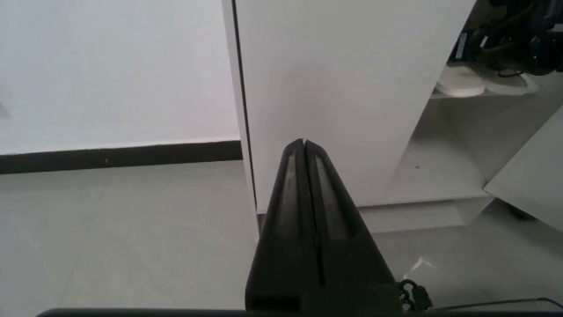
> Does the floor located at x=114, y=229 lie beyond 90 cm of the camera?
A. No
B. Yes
A. No
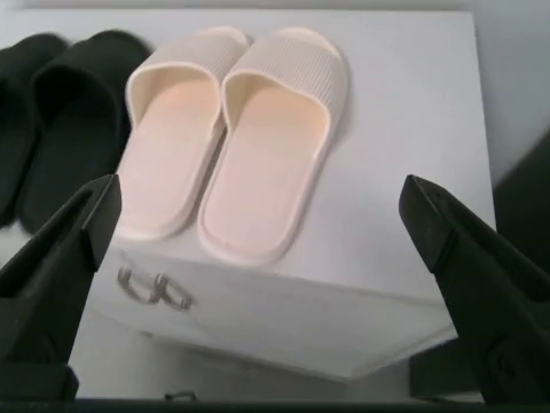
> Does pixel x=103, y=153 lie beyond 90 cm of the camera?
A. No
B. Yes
A. No
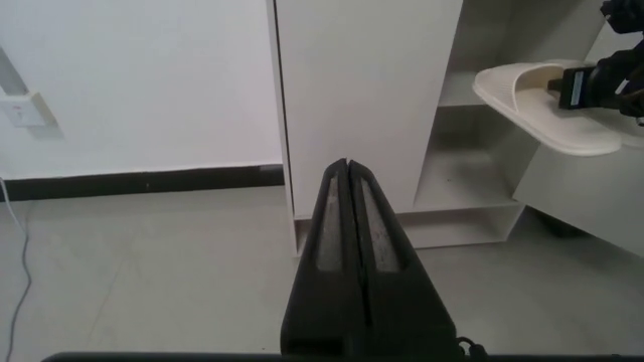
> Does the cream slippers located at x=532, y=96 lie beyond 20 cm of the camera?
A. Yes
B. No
A. Yes
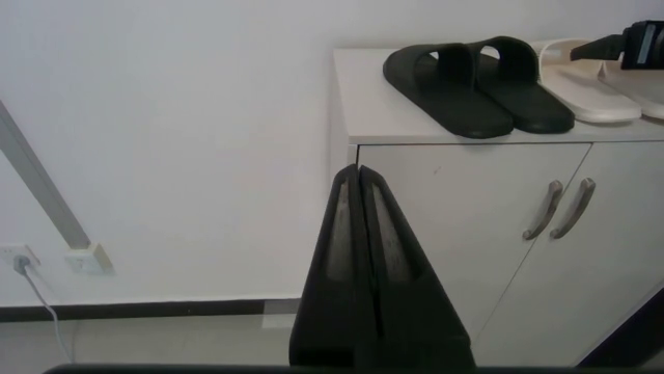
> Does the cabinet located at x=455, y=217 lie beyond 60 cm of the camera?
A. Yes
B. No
B. No
